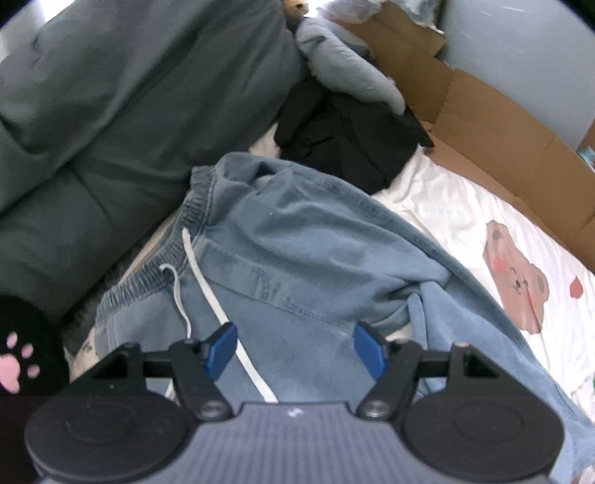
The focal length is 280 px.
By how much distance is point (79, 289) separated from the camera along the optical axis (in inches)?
13.34

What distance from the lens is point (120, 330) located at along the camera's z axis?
0.986 ft

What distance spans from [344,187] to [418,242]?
0.432 feet

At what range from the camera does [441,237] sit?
0.41 metres

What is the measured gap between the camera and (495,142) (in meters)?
0.49

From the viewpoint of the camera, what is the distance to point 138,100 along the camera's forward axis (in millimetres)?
282

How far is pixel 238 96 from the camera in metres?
0.39

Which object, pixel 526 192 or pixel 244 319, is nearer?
pixel 244 319

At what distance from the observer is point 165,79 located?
11.50 inches

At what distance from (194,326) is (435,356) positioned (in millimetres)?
321

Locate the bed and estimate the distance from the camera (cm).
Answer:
(464,223), 43.7 cm

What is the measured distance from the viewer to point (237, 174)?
1.331 feet

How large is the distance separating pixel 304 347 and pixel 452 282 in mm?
225

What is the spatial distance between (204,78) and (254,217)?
231 mm

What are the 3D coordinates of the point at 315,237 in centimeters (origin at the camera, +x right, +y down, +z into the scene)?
(2.5, -2.9, 37.8)

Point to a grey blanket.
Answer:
(111, 112)

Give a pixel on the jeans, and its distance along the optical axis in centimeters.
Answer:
(305,267), 36.9 centimeters

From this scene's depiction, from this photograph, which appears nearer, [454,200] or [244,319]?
[244,319]

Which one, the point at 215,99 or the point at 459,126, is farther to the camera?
the point at 459,126

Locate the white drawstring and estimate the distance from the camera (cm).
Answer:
[212, 300], 35.3 cm

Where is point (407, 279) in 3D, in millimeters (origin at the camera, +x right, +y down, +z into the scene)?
(144, 27, 341)
